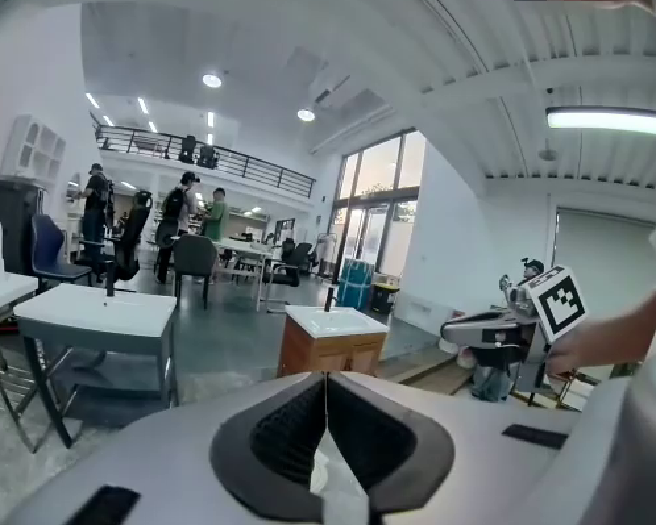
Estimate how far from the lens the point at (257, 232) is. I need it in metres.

6.61 meters

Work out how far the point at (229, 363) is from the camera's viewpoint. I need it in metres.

1.20 meters

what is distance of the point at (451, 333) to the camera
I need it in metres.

0.24 meters

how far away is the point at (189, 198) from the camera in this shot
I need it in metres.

2.45 meters

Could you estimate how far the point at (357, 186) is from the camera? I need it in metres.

6.10 meters

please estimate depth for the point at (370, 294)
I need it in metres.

3.82 meters

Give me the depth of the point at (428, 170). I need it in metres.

3.74 meters

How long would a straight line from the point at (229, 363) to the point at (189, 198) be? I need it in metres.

2.44 meters

